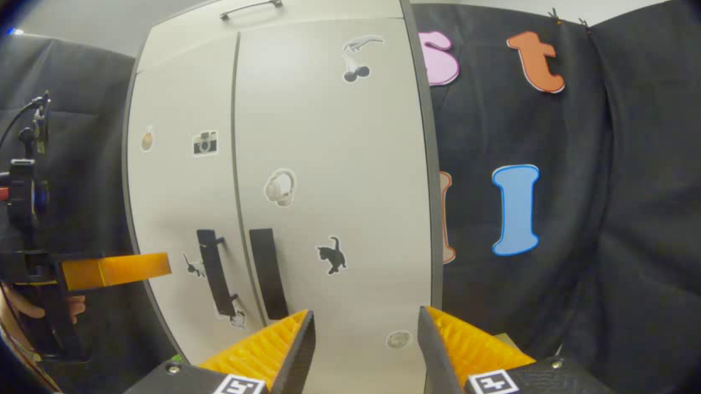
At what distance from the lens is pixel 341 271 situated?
0.359 m

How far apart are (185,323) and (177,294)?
7.6 cm

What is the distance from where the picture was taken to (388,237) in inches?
13.86

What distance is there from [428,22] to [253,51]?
63.0cm

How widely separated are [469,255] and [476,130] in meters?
0.415

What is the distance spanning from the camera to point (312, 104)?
339 mm

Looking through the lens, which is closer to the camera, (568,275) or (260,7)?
(260,7)

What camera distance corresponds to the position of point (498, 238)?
2.296 ft

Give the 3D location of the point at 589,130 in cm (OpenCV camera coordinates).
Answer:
(71.1, -23.3, 54.8)

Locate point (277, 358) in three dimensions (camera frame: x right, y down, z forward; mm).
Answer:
(-33, 78, 93)

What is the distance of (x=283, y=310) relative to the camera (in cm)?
36.6

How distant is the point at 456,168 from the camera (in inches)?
27.71

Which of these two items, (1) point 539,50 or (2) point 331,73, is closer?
(2) point 331,73

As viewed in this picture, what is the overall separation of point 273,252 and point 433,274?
22.7 cm

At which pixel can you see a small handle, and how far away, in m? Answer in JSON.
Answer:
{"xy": [276, 3], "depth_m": 0.325}

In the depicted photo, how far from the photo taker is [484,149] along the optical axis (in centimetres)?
67.3

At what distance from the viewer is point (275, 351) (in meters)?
0.099

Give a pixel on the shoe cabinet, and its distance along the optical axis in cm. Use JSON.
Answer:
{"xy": [294, 169], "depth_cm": 34.8}
